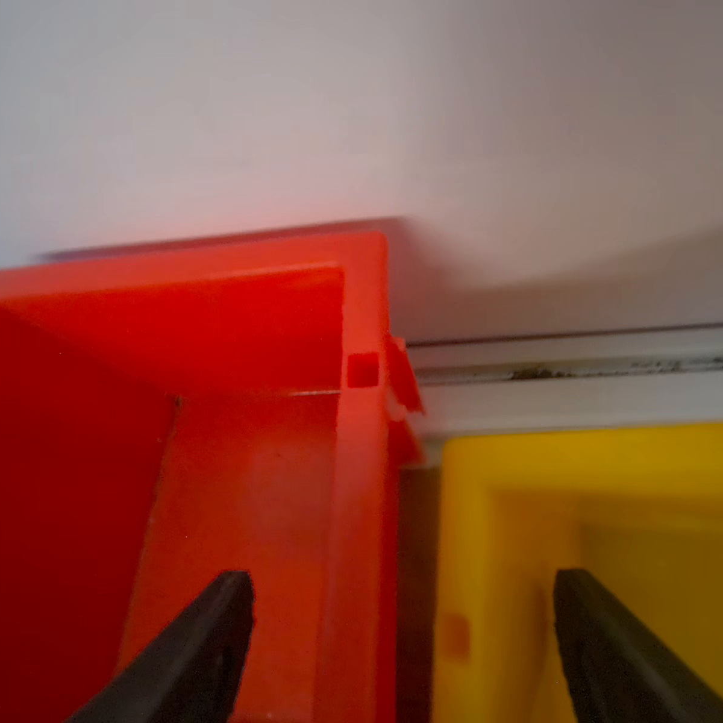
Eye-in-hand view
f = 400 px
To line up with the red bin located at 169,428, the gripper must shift left.
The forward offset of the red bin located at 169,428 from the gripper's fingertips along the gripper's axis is 3.2 inches.
